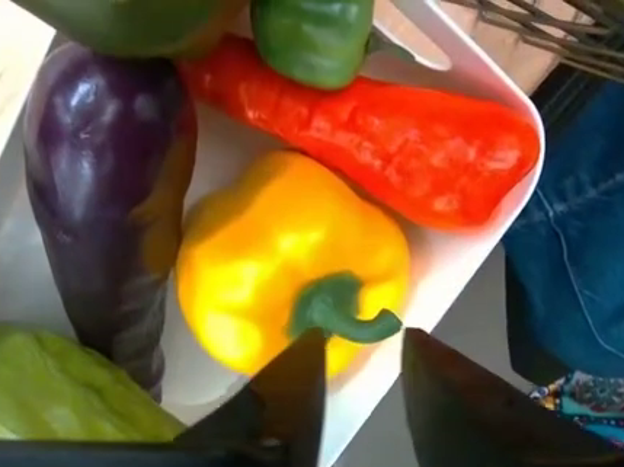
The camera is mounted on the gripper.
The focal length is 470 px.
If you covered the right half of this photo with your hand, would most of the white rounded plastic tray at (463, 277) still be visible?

no

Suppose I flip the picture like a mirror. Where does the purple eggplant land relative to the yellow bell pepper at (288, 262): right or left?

right

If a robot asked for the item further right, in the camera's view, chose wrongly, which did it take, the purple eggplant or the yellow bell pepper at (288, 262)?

the purple eggplant

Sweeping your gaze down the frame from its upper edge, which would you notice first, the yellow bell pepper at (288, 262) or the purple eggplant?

the purple eggplant

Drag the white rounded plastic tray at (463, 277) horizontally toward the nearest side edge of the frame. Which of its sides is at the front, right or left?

right

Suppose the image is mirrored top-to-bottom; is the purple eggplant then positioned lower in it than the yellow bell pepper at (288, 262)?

yes

